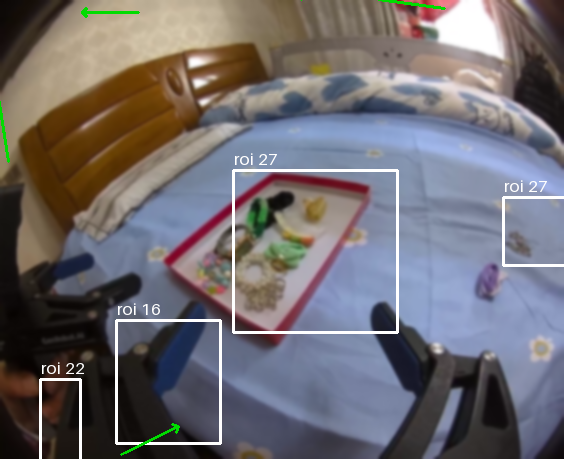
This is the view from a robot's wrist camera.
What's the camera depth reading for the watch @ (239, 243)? 11.2 inches
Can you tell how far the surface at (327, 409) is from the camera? 5.5 inches
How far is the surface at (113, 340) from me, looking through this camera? 8.7 inches
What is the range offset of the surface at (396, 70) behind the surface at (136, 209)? 18.5 inches
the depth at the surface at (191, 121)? 39.6 inches
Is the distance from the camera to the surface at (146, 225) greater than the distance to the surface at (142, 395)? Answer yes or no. yes
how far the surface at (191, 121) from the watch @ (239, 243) 43.3 inches
